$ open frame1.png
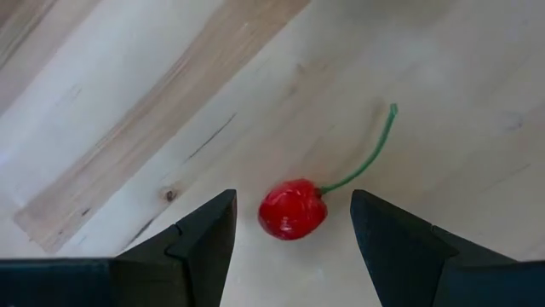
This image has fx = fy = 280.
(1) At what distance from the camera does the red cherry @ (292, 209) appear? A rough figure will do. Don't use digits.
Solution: Ten centimetres
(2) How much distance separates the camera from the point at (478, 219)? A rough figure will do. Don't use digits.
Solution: Twelve centimetres
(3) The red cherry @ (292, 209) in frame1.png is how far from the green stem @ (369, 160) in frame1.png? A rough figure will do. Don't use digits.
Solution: Four centimetres
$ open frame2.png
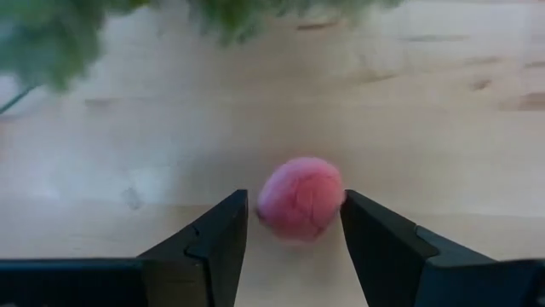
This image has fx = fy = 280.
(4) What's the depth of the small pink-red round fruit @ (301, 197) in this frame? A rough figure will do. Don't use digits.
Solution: Ten centimetres
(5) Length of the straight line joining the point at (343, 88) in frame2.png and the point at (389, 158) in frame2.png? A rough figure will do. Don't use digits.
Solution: Four centimetres
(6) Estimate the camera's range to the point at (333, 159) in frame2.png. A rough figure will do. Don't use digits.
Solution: Twelve centimetres
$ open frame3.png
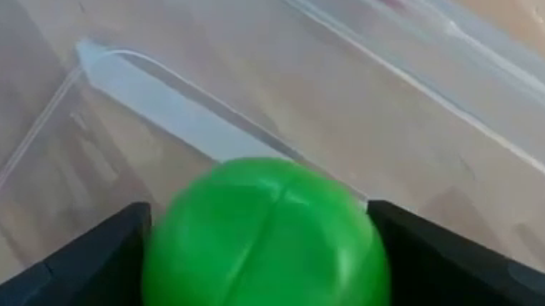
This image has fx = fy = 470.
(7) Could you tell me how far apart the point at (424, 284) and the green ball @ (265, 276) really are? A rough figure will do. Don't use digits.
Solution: Three centimetres
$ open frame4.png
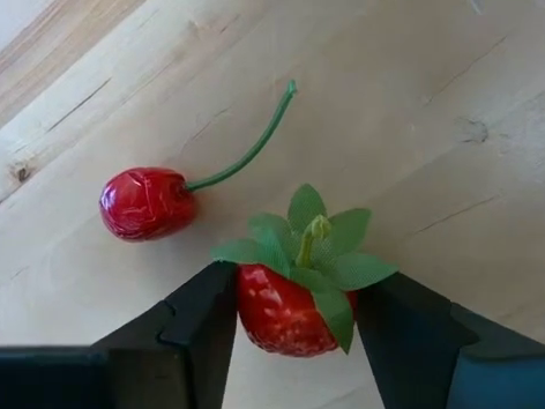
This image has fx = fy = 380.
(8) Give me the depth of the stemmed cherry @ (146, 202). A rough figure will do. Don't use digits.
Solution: Ten centimetres
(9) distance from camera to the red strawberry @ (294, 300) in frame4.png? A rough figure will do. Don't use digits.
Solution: Nine centimetres
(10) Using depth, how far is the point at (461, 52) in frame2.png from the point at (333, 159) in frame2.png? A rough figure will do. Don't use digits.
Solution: Seven centimetres
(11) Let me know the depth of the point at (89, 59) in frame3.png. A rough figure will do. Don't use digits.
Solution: Fourteen centimetres
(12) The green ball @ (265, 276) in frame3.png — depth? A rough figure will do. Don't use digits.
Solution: Eight centimetres
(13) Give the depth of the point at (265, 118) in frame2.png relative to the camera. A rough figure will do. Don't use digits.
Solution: Twelve centimetres
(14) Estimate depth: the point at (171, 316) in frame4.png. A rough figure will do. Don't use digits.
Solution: Seven centimetres
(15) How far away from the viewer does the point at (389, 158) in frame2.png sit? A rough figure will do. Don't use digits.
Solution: Twelve centimetres
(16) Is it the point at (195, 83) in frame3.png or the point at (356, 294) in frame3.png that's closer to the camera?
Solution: The point at (356, 294) in frame3.png
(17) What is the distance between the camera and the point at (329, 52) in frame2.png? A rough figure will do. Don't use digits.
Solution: Twelve centimetres
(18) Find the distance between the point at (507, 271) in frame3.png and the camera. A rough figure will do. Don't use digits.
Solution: Eight centimetres
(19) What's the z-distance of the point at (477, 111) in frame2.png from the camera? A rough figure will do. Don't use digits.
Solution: Eleven centimetres
